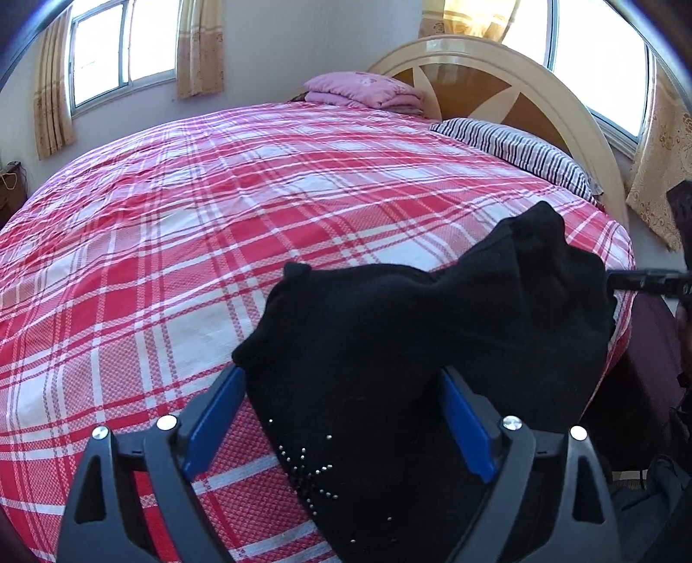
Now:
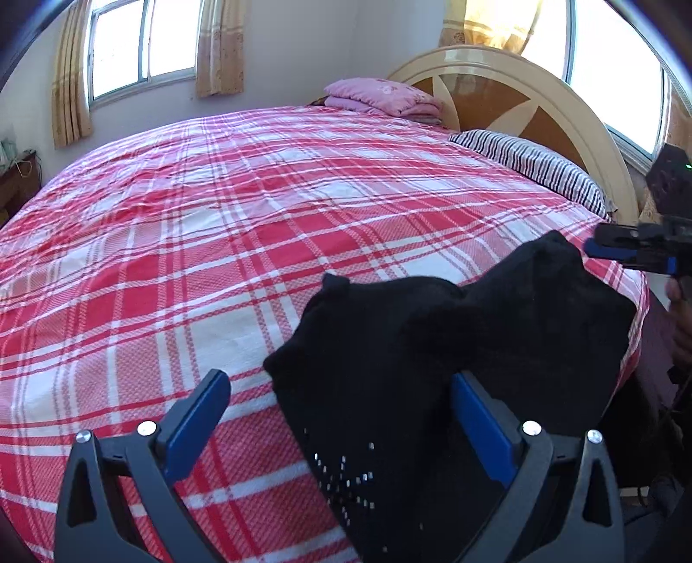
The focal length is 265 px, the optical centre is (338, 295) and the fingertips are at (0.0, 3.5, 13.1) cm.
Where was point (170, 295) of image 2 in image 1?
[148, 295]
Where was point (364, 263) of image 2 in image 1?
[336, 253]
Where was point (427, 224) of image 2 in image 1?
[401, 212]
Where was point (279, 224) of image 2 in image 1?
[252, 220]
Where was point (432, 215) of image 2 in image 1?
[407, 202]
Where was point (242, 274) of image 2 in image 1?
[216, 271]
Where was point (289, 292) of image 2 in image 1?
[260, 286]
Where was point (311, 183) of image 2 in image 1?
[286, 178]
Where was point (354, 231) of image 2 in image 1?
[326, 223]
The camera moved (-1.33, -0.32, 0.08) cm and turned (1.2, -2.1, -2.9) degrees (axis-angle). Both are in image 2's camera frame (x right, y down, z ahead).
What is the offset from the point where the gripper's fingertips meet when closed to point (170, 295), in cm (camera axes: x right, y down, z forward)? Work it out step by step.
Same point in image 1: (148, 295)
Lens distortion: too large to triangulate
Estimated depth ≈ 16.8 cm
Right of the camera ≈ -12.4 cm
Down from the camera ≈ 0.0 cm
From the fingertips = (right, down, depth) - fingertips = (-12.4, 0.0, 16.8) - (0.0, 3.5, 13.1) = (-12.4, -3.5, 3.7) cm
Is that point where the fingertips would close? no
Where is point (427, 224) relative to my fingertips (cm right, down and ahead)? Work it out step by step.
Same point in image 1: (401, 212)
Lens distortion: too large to triangulate
Estimated depth ≈ 26.0 cm
Right of the camera ≈ 9.4 cm
Down from the camera ≈ -7.4 cm
From the fingertips = (right, down, depth) - fingertips = (9.4, -7.4, 26.0) - (0.0, 3.5, 13.1) = (9.4, -10.9, 12.9) cm
Is that point where the fingertips would close? no
